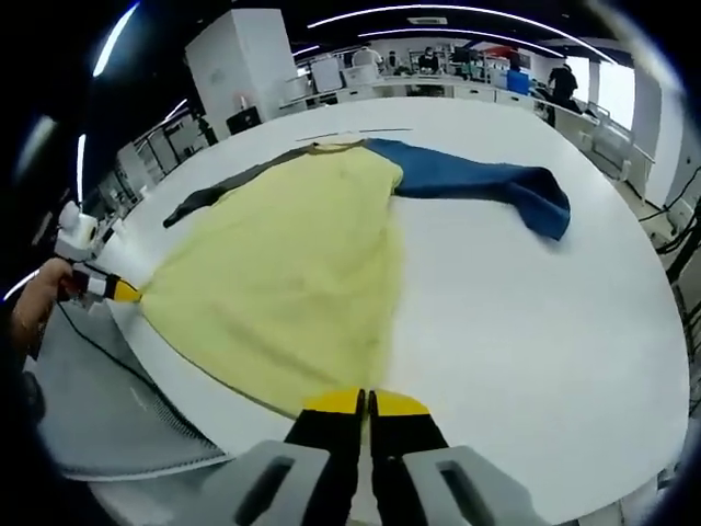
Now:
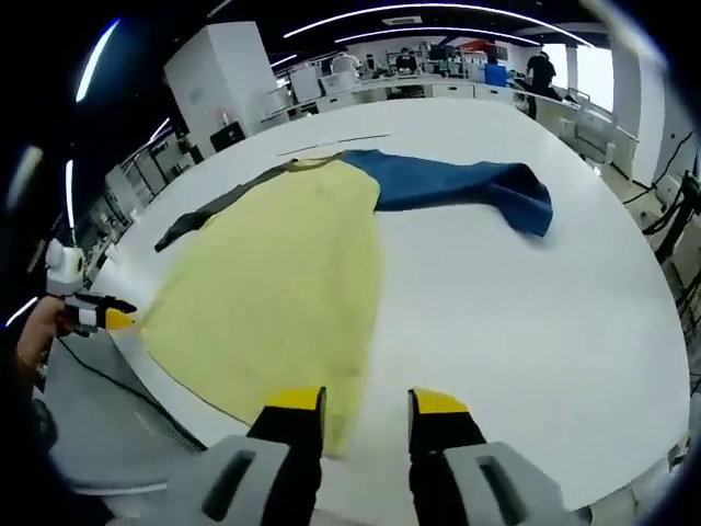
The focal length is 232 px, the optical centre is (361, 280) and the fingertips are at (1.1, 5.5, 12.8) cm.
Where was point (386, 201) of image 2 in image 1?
[406, 188]
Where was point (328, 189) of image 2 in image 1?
[351, 172]
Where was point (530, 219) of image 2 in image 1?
[547, 222]
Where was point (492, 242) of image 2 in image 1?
[510, 241]
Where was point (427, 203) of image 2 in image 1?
[446, 195]
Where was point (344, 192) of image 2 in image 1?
[367, 177]
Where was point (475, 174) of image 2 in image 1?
[496, 173]
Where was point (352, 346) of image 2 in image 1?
[368, 331]
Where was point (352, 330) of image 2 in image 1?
[368, 314]
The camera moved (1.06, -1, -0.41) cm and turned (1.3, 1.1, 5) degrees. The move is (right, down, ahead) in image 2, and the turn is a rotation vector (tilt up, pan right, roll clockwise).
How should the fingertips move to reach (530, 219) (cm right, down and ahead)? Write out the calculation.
In image 1: (547, 222)
Lens distortion: too large to triangulate
Depth ~ 18.6 cm
Right of the camera ~ 17.2 cm
Down from the camera ~ -6.3 cm
Offset = (right, down, depth) - fingertips = (17.2, -6.3, 18.6) - (1.1, 5.5, 12.8) = (16.1, -11.8, 5.8) cm
Between the fingers? no
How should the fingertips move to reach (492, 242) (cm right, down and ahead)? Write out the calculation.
In image 1: (510, 241)
Lens distortion: too large to triangulate
Depth ~ 19.2 cm
Right of the camera ~ 12.3 cm
Down from the camera ~ -3.5 cm
Offset = (right, down, depth) - fingertips = (12.3, -3.5, 19.2) - (1.1, 5.5, 12.8) = (11.2, -9.0, 6.4) cm
Between the fingers? no
